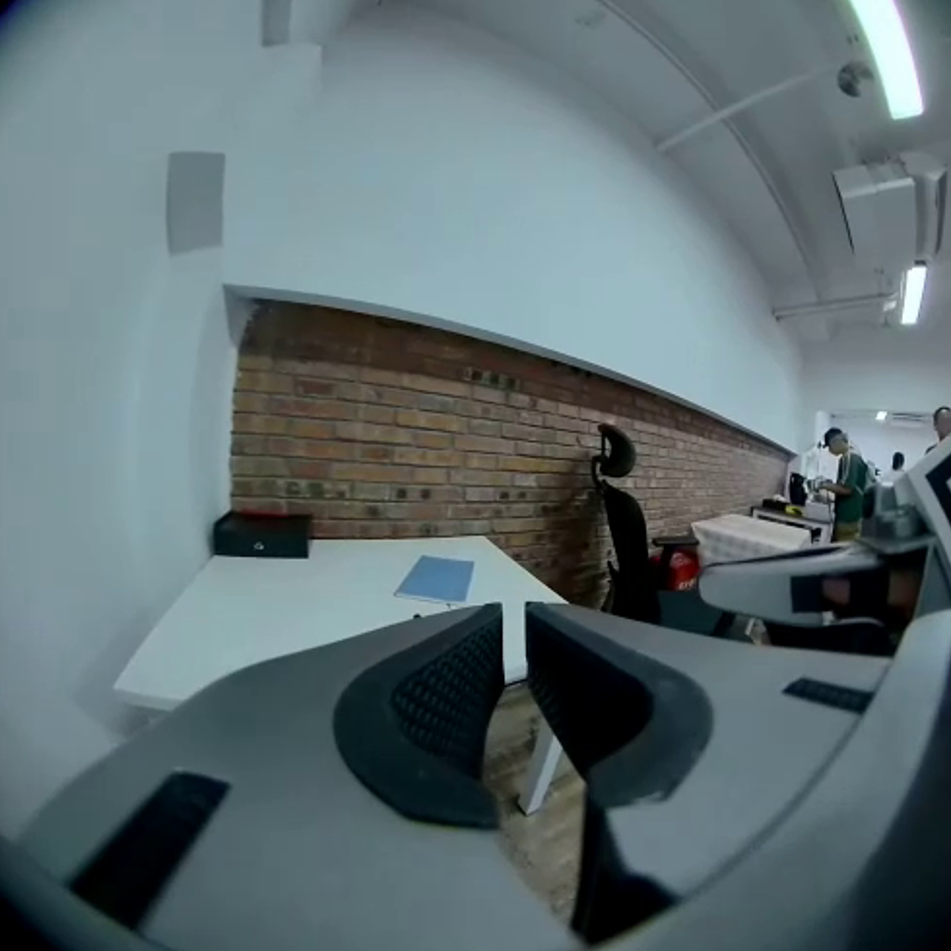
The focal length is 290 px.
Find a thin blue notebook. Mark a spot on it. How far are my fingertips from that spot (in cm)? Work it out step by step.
Where the fingertips would meet: at (528, 596), depth ≈ 11.0 cm
Thin blue notebook: at (437, 579), depth ≈ 66.1 cm
Ahead = object depth - fingertip depth = 66.1 - 11.0 = 55.1 cm
Right of the fingertips ≈ -17.7 cm
Down from the fingertips ≈ 22.9 cm
Straight-line distance = √(ahead² + right² + down²) = √(55.1² + (-17.7)² + 22.9²) = 62.2 cm
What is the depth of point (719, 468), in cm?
193.6
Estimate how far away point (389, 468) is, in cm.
86.2
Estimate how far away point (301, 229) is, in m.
0.535
